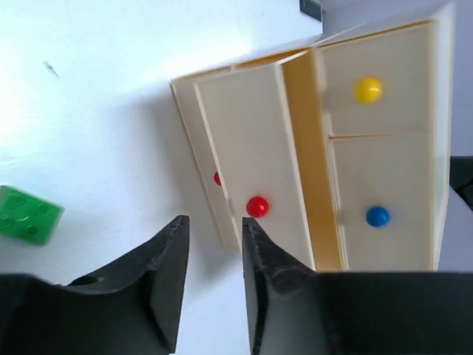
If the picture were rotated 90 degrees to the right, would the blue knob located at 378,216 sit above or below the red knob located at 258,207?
below
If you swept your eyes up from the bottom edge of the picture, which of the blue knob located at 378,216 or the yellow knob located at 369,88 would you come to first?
the blue knob
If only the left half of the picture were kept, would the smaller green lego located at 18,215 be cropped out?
no
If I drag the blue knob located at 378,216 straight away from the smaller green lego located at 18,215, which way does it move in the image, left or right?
right
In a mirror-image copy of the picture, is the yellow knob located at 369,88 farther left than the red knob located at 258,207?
yes
